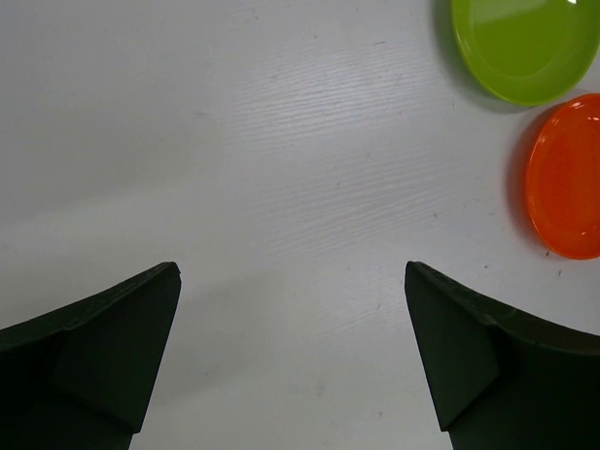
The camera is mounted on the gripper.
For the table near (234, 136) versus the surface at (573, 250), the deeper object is the surface at (573, 250).
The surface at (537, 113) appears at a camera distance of 34 centimeters.
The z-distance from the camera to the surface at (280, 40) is 28 centimeters.
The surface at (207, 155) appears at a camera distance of 27 centimeters.
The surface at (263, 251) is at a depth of 29 centimeters.
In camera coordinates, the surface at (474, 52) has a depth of 31 centimeters.
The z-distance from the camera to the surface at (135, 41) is 25 centimeters.
